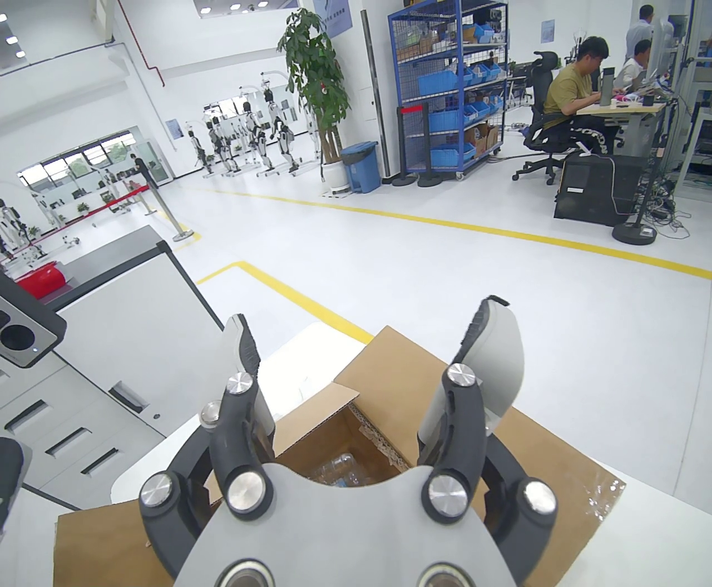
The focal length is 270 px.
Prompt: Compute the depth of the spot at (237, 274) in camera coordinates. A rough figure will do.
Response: 2.33m.

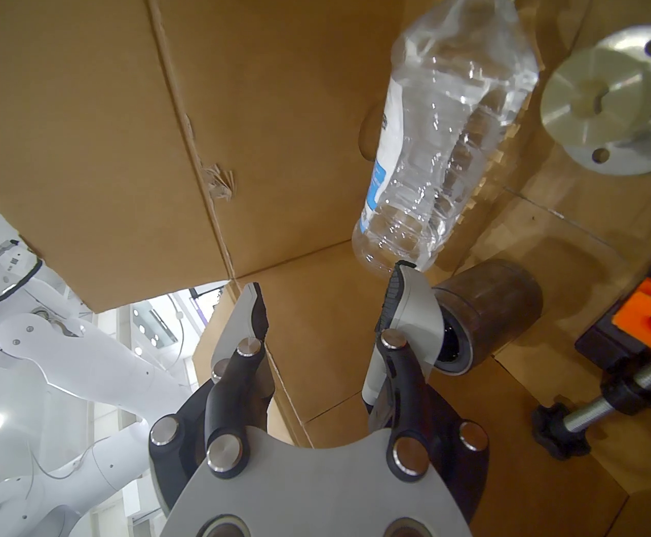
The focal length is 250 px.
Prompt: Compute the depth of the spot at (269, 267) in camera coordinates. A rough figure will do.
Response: 0.27m.

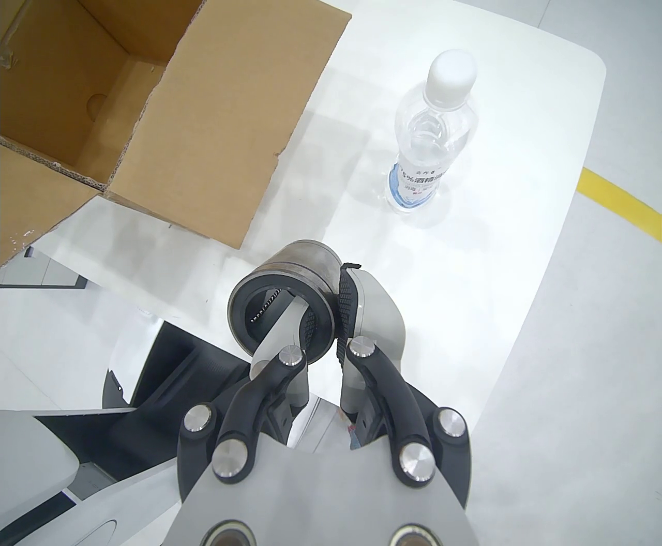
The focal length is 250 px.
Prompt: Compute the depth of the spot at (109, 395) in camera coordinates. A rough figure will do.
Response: 0.68m.

